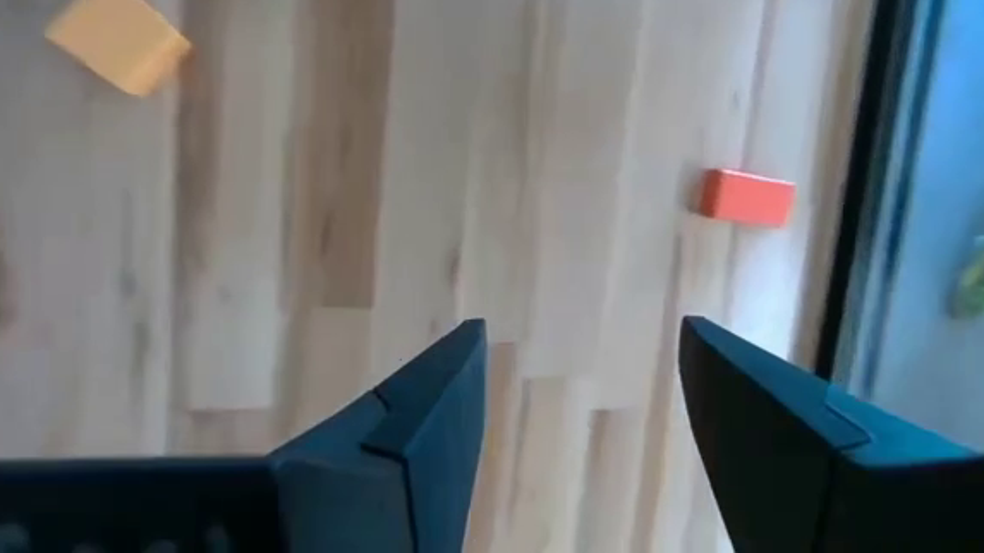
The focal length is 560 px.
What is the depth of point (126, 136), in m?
0.232
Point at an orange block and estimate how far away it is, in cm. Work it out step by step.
Location: (749, 200)
Edge pixels: (743, 221), (751, 174)
Span in pixels = √((751 − 743)² + (221 − 174)²) = 48 px
Real span ≈ 3.0 cm
Depth = focal length × real span / span in pixels = 560 × 3.0 / 48 = 35.0 cm
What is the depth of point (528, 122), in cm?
30.0
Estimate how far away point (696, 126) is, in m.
0.343
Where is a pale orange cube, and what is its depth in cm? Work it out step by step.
Location: (110, 30)
Edge pixels: (94, 71), (144, 4)
Span in pixels = √((144 − 94)² + (71 − 4)²) = 84 px
Real span ≈ 3.1 cm
Depth = focal length × real span / span in pixels = 560 × 3.1 / 84 = 20.7 cm
